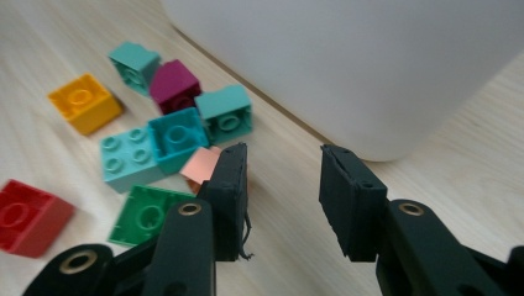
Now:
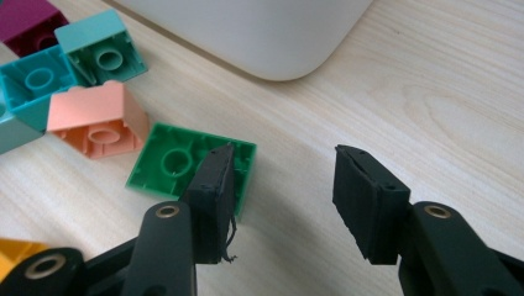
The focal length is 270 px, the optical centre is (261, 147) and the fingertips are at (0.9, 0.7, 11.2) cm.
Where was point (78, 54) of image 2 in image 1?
[211, 119]
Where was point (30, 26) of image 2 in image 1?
[177, 92]
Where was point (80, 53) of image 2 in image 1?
[211, 118]
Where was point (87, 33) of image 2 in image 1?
[221, 104]
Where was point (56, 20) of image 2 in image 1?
[194, 87]
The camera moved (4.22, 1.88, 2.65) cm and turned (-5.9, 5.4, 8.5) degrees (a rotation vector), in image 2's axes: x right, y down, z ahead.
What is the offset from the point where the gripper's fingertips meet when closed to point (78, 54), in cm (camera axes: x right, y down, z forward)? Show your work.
Match in image 1: (211, 119)
Lens distortion: small
Without the rotation = (211, 119) rotated by (5.9, -5.4, -8.5) degrees = (177, 100)
Shift in x = 177 - 78 = 99 px
Pixels from centre = 177 - 261 = -84 px
Depth = (focal length × move right - pixels from centre × move ahead) / shift = (270 × 4.22 - (-84) × 2.65) / 99 = (1139.4 - (-222.6)) / 99 = 1362 / 99 = 13.8 cm
Right of the camera = (x - centre x) × depth / focal length = (78 - 261) × 13.8 / 270 = -9.4 cm
Down from the camera = (y - centre y) × depth / focal length = (54 - 147) × 13.8 / 270 = -4.8 cm
Offset = (right, down, depth) - fingertips = (-9.4, -4.8, 13.8) - (0.9, 0.7, 11.2) = (-10.3, -5.5, 2.6) cm
Would the fingertips close on that exact spot? no
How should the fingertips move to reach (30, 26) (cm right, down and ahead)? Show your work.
Match in image 1: (177, 92)
Lens distortion: small
Without the rotation = (177, 92) rotated by (5.9, -5.4, -8.5) degrees = (136, 76)
Shift in x = 136 - 30 = 106 px
Pixels from centre = 136 - 261 = -125 px
Depth = (focal length × move right - pixels from centre × move ahead) / shift = (270 × 4.22 - (-125) × 2.65) / 106 = (1139.4 - (-331.25)) / 106 = 1470.65 / 106 = 13.9 cm
Right of the camera = (x - centre x) × depth / focal length = (30 - 261) × 13.9 / 270 = -11.9 cm
Down from the camera = (y - centre y) × depth / focal length = (26 - 147) × 13.9 / 270 = -6.2 cm
Offset = (right, down, depth) - fingertips = (-11.9, -6.2, 13.9) - (0.9, 0.7, 11.2) = (-12.8, -6.9, 2.7) cm
Would the fingertips close on that exact spot? no
